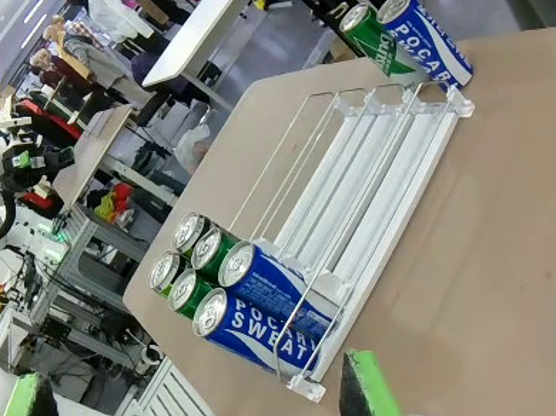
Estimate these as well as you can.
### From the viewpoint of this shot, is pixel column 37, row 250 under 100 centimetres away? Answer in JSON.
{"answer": false}

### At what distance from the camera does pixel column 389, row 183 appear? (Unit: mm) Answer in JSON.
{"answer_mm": 610}

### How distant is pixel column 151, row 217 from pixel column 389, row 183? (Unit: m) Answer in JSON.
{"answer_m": 3.060}

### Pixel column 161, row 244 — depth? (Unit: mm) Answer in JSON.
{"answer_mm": 1094}

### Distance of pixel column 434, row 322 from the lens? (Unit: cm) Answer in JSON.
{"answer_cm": 46.1}

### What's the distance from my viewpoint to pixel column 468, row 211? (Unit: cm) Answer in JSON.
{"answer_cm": 50.1}

